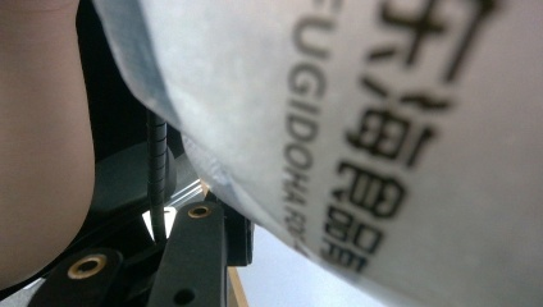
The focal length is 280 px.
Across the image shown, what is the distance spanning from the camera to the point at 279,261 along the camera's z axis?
0.220 metres

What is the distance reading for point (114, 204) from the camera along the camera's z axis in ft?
0.783

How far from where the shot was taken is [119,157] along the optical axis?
0.285m

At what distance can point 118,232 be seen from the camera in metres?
0.256

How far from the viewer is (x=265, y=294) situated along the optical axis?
20.9 cm

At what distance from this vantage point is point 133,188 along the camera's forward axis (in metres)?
0.247

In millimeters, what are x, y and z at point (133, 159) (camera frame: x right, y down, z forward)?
(-138, 6, 278)

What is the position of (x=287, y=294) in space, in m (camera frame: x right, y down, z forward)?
(0.012, 0.104, 0.203)

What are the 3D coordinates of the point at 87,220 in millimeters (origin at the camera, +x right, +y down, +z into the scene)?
(-156, 57, 235)

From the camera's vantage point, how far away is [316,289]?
196 millimetres

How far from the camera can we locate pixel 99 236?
24.4cm

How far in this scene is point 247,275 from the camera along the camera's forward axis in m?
0.224
